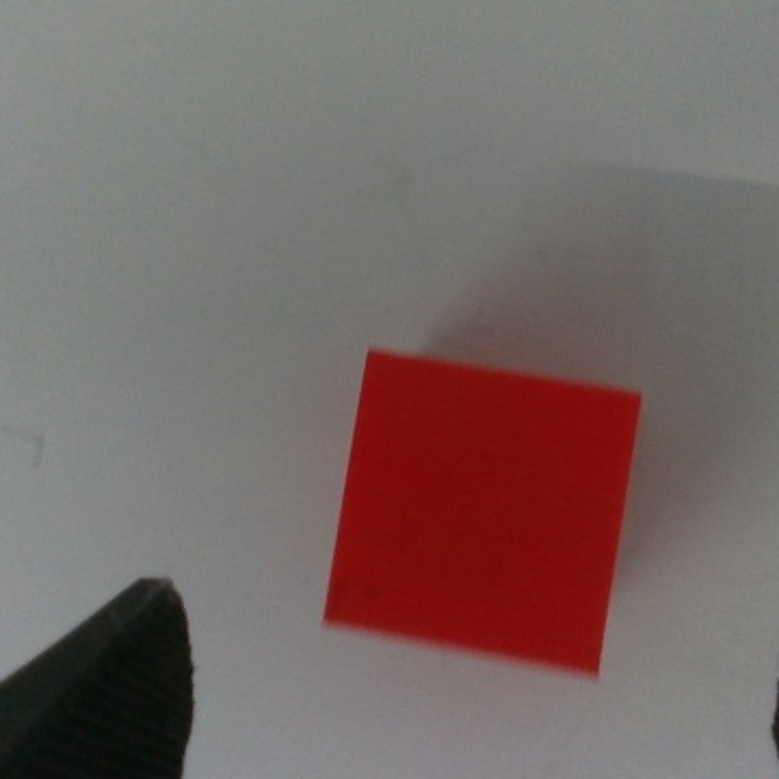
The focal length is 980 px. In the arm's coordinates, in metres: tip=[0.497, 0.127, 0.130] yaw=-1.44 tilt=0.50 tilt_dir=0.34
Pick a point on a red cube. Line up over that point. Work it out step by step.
Red cube: at (483, 513)
Where the gripper would land: (498, 621)
Offset right in the picture ≈ -0.003 m
Offset up in the picture ≈ 0.018 m
Picture right, in the arm's axes = (cos(yaw), sin(yaw)) = (cos(-1.44), sin(-1.44)) = (0.130, -0.991)
Picture up, in the arm's axes = (-sin(yaw), cos(yaw)) = (0.991, 0.130)
Move = offset right * picture right + offset up * picture up = -0.003 * (0.130, -0.991) + 0.018 * (0.991, 0.130) = (0.017, 0.005) m
New position = tip + move = (0.497, 0.127) + (0.017, 0.005) = (0.514, 0.132) m
Distance to move = sqrt(0.017^2 + 0.005^2) = 0.018 m
Lined up already (within 0.02 m)? 0.018 < 0.02, so yes
